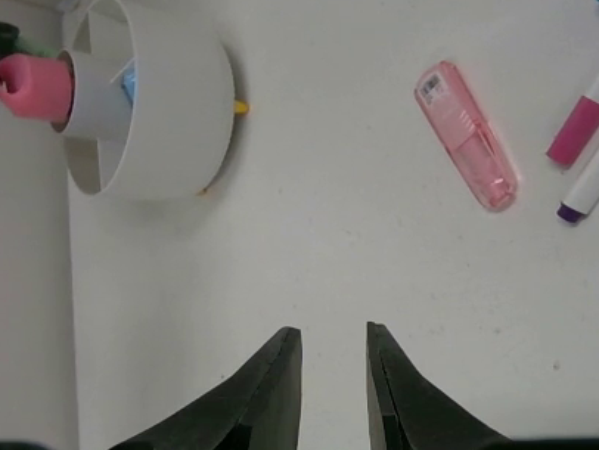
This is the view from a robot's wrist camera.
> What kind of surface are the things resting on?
They are on a plain, pale, whitish surface.
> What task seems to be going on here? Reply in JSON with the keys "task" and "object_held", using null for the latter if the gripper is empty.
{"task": "possibly picking up or tidying stationery", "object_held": null}
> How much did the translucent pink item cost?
Can't tell from the photo.
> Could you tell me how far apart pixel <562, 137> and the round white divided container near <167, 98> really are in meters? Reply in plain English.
In the real scene, pixel <562, 137> and the round white divided container near <167, 98> are separated by 0.277 meters, point to point.
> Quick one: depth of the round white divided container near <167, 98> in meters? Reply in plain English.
From where the picture was taken, the round white divided container near <167, 98> is about 0.428 meters away.
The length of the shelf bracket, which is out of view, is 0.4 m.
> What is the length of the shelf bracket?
0.4 m
